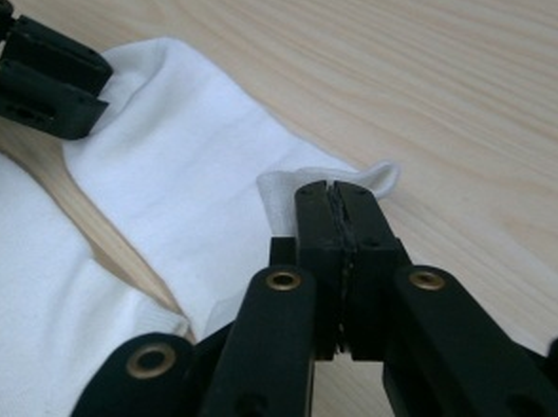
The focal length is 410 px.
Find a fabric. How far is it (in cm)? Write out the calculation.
Pixel: (175, 156)
Edges: (125, 233), (245, 94)
Apparent span = sqrt((245 - 125)^2 + (233 - 94)^2) = 184 px
Real span: about 8.2 cm
Distance from the camera = focal length * real span / apparent span = 410 * 8.2 / 184 = 18.3 cm
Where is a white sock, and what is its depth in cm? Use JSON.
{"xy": [16, 315], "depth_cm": 14.4}
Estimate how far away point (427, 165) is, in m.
0.172
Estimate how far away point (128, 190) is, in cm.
17.0
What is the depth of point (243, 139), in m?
0.180
